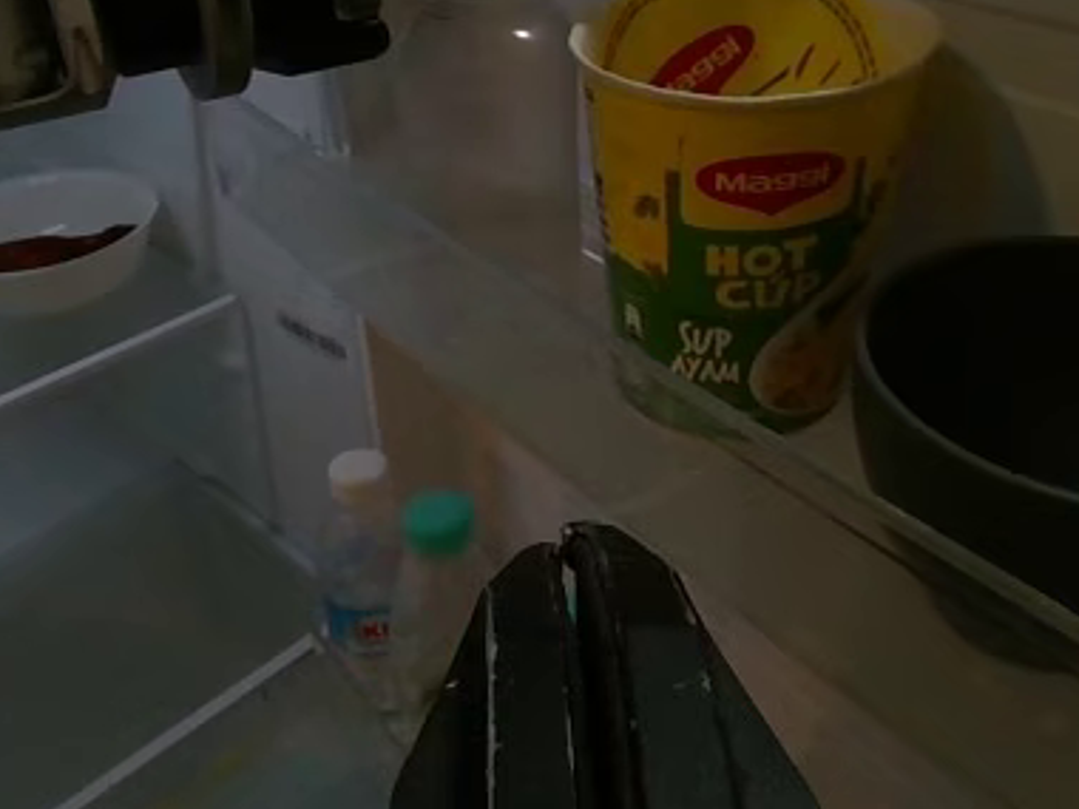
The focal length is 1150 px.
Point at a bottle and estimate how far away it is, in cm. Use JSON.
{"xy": [359, 546], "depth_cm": 50.5}
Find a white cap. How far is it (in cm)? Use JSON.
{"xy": [359, 469], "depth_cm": 50.6}
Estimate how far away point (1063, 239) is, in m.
0.238
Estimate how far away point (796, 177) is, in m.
0.245
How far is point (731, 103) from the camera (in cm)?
23.5
